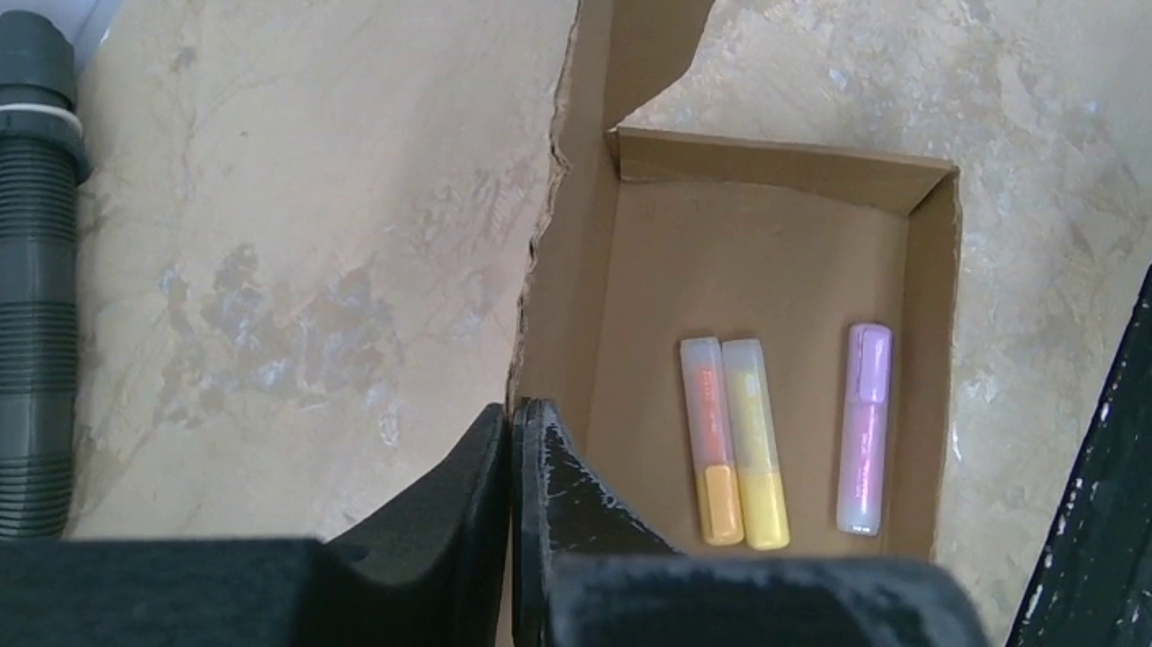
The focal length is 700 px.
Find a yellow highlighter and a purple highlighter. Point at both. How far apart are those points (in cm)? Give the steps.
Yellow highlighter: at (744, 361), depth ≈ 41.6 cm
Purple highlighter: at (868, 337), depth ≈ 40.1 cm
Offset in the image plane ≈ 7.0 cm
Depth offset = 41.6 - 40.1 = 1.5 cm
Total distance = √(offset in the image plane² + depth offset²) = √(7.0² + 1.5²) = 7.2 cm
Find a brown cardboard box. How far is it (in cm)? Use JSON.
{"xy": [776, 242], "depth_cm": 43.1}
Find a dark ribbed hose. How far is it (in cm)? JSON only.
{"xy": [31, 160], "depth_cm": 44.8}
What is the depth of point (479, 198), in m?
0.458
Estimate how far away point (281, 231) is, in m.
0.470
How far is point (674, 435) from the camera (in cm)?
42.1
